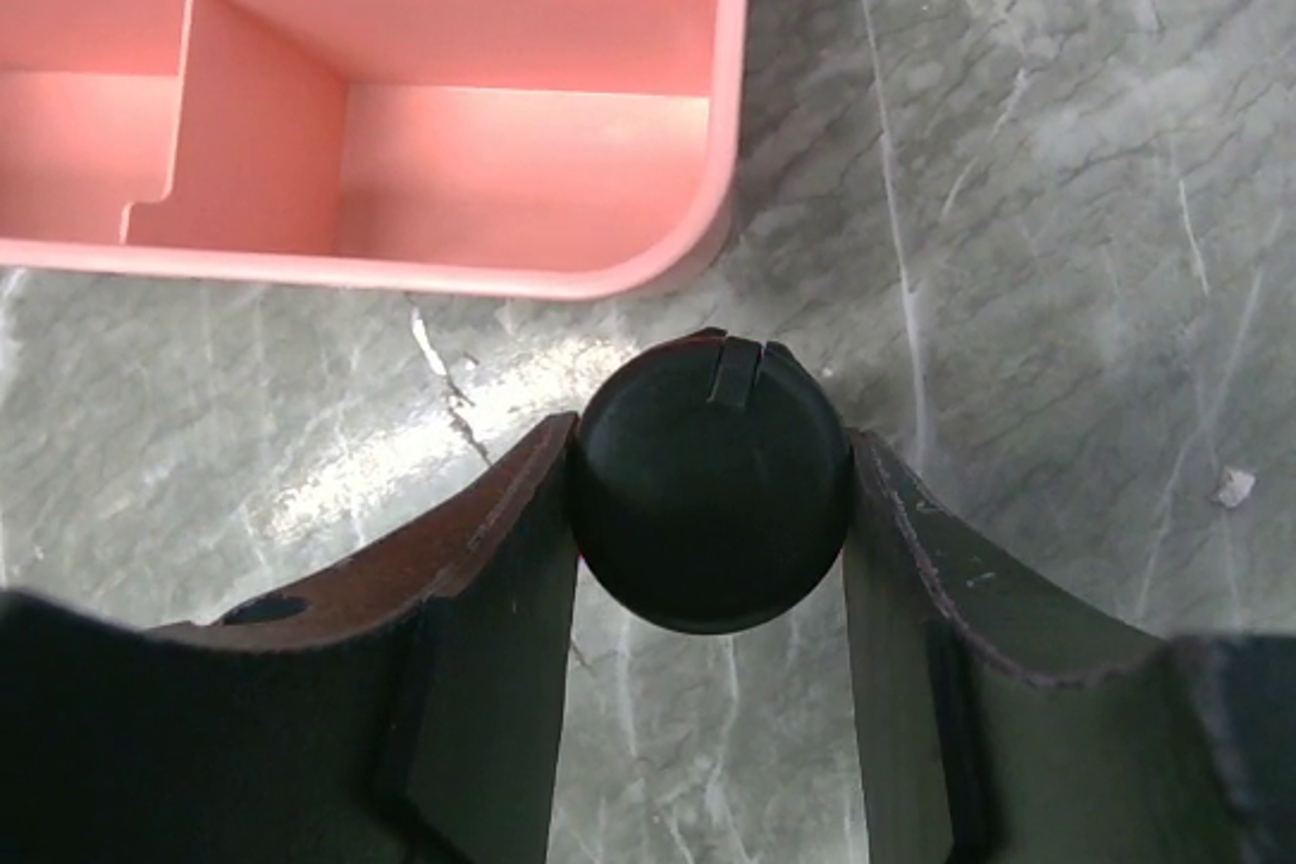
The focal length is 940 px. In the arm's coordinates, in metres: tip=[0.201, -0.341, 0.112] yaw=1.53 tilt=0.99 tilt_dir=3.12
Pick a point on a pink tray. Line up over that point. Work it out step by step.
Pink tray: pixel (225, 108)
Spot straight below the gripper: (723, 446)
Offset right in the image ≈ -0.114 m
Offset up in the image ≈ 0.070 m
Image right, in the arm's axes = (cos(yaw), sin(yaw)) = (cos(1.53), sin(1.53)) = (0.041, 0.999)
Image up, in the arm's axes = (-sin(yaw), cos(yaw)) = (-0.999, 0.041)
Move = offset right * image right + offset up * image up = -0.114 * (0.041, 0.999) + 0.070 * (-0.999, 0.041) = (-0.075, -0.111) m
Target = tip + move = (0.201, -0.341) + (-0.075, -0.111) = (0.126, -0.452) m
Distance to move = sqrt((-0.075)^2 + (-0.111)^2) = 0.134 m
Lined up before the move (within 0.02 m)? 0.134 >= 0.02, so no
